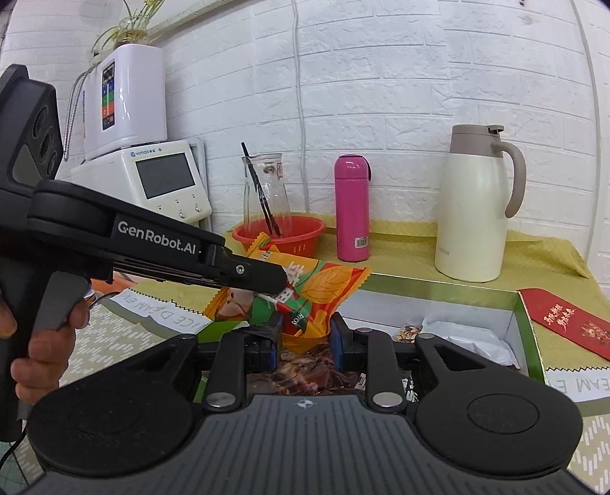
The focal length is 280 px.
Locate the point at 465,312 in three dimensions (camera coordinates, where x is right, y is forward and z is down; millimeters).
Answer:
(173, 270, 70)

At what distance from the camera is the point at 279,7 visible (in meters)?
0.489

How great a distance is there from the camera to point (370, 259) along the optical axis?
0.539 metres

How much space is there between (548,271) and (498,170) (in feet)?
0.784

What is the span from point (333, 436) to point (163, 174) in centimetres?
68.8

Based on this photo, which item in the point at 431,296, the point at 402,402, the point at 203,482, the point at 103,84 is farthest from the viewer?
the point at 103,84

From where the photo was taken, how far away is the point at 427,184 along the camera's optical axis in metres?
0.512

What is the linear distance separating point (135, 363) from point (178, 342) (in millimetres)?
17

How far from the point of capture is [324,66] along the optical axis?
1.676ft

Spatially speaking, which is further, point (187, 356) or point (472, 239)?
point (472, 239)

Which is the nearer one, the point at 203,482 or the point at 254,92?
the point at 203,482

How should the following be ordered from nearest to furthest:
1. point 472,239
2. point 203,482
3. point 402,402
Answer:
1. point 203,482
2. point 402,402
3. point 472,239

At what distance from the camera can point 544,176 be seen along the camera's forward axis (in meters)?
0.397

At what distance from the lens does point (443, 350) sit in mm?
76

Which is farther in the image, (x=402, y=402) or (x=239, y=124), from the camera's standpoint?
(x=239, y=124)

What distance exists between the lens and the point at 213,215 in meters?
0.758

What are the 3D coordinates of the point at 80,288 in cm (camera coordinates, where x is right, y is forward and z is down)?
(-10.6, 10.2, 1.9)

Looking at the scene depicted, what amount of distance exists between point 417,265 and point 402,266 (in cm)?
3.0

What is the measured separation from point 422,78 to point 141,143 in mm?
641

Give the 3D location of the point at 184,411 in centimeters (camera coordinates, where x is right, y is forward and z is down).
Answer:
(-2.6, 5.0, 3.5)

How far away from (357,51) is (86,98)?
740 mm

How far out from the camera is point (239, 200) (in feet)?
2.323

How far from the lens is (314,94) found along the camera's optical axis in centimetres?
54.2
